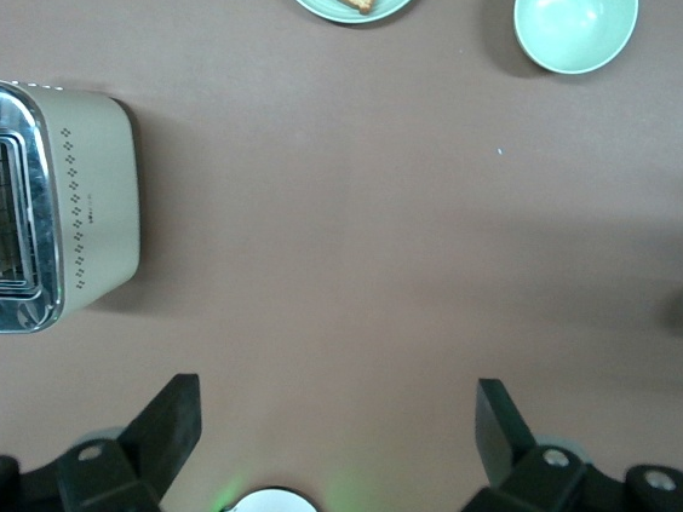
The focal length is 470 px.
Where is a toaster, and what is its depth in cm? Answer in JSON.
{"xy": [56, 149], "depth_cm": 45.1}
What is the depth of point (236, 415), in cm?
68.3
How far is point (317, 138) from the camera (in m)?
0.602
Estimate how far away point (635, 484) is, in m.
0.095
